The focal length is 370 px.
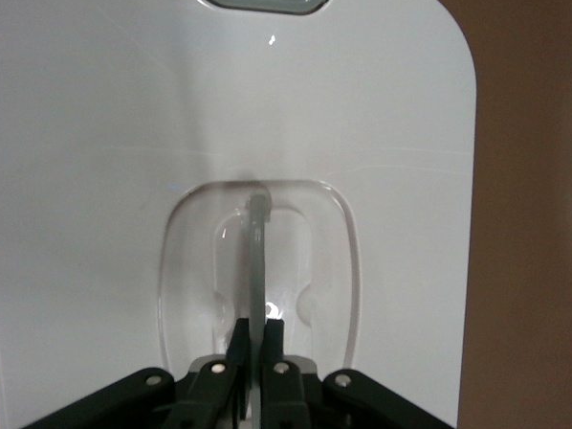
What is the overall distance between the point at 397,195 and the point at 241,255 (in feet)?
0.269

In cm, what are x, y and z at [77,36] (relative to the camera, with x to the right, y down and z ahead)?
(-8.5, -7.2, 14.9)

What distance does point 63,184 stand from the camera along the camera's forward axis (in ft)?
0.513

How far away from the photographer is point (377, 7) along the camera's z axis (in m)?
0.170

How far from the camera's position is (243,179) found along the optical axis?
0.172m

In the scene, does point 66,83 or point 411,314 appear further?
point 411,314

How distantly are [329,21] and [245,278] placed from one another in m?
0.123

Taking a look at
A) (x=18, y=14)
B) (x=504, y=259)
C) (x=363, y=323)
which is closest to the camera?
(x=18, y=14)

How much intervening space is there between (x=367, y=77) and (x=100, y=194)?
13.3 centimetres

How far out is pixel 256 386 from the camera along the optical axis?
0.440 ft

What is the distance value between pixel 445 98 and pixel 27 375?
234 mm

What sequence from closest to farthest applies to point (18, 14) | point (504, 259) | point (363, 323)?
1. point (18, 14)
2. point (363, 323)
3. point (504, 259)

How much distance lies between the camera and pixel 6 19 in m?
0.143

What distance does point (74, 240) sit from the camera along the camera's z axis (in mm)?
160

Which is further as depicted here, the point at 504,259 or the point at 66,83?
the point at 504,259

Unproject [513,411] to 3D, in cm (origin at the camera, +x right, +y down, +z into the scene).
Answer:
(30.2, 26.1, 49.2)

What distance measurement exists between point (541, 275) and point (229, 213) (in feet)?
1.577

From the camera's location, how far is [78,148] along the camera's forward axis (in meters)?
0.156

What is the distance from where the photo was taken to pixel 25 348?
16.1 centimetres

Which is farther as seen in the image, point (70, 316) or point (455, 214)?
point (455, 214)

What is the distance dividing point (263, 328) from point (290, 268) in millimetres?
39

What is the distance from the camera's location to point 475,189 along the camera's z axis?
0.450 metres

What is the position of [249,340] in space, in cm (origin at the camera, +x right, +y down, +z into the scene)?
(-1.5, 5.0, 14.6)
